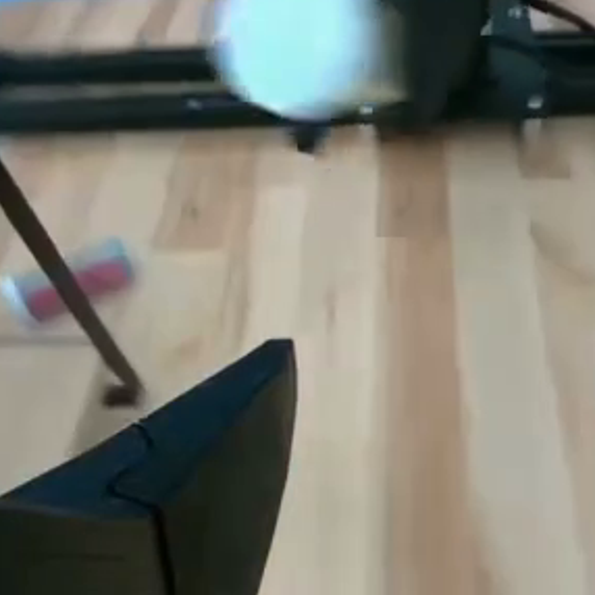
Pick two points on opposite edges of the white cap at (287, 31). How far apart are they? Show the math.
Actual span ~ 2.9 cm
Edges: (219, 4), (377, 67)
Apparent span = sqrt((377 - 219)**2 + (67 - 4)**2) = 170 px
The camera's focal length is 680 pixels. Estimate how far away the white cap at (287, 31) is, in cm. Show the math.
Distance = focal length * actual span / apparent span = 680 * 2.9 / 170 = 11.6 cm
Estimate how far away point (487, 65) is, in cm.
43.6
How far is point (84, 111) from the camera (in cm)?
45.8
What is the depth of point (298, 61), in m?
0.114
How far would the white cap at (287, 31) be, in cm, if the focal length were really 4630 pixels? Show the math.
Distance = focal length * actual span / apparent span = 4630 * 2.9 / 170 = 79.0 cm
